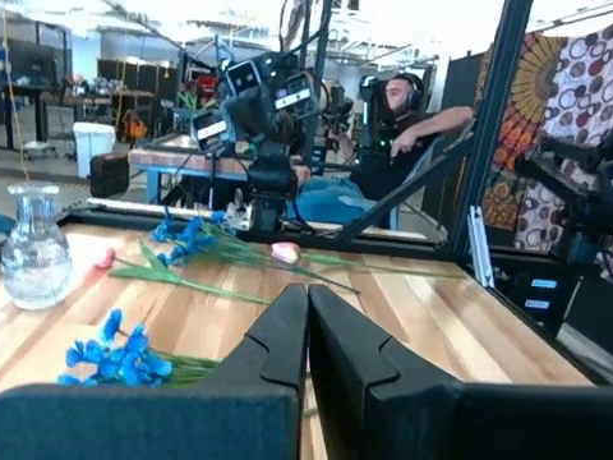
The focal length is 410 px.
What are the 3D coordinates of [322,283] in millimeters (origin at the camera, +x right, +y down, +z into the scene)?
(23, 80, 626)

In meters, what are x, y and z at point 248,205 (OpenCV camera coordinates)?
(-0.125, -0.053, 0.880)

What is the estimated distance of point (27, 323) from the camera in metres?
0.410

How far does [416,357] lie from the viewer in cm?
7.0

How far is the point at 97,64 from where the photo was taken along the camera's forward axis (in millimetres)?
4400

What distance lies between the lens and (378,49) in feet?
13.061

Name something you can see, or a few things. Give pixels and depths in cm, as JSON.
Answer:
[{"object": "table", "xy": [397, 348], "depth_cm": 7.2}]

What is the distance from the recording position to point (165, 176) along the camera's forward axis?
1776mm

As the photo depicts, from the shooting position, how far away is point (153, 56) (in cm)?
436.6

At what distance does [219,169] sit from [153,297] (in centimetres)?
125.4

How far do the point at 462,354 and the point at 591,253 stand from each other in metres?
0.491

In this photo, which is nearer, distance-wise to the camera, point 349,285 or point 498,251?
point 349,285

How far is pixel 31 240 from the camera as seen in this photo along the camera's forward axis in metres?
0.422

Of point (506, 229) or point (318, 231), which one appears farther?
point (506, 229)

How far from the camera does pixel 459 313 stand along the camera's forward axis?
0.589m

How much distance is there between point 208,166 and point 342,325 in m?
1.700

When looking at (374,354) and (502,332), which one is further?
(502,332)

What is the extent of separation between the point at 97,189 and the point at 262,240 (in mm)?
3205
